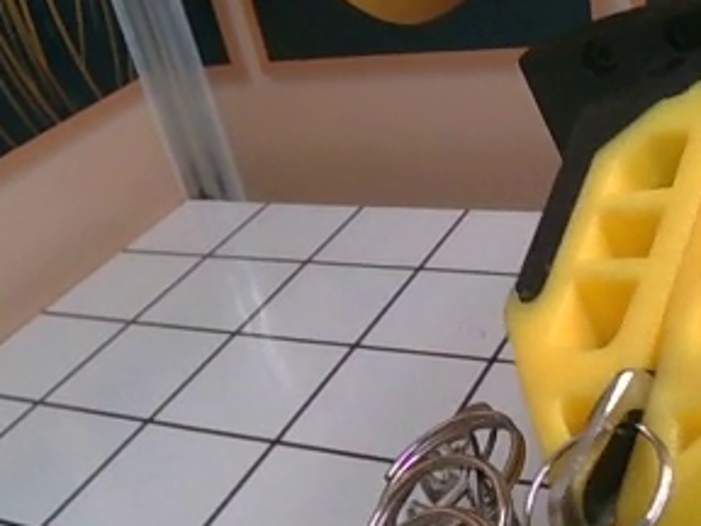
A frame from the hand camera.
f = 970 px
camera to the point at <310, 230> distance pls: 32.3 in
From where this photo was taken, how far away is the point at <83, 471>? 23.4 in
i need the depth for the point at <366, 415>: 22.5 in
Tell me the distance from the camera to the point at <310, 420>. 22.9 in
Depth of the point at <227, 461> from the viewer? 22.3 in
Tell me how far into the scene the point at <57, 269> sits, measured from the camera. 33.4 in
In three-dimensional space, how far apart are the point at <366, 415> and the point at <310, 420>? 1.4 in
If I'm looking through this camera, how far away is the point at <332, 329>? 26.3 in
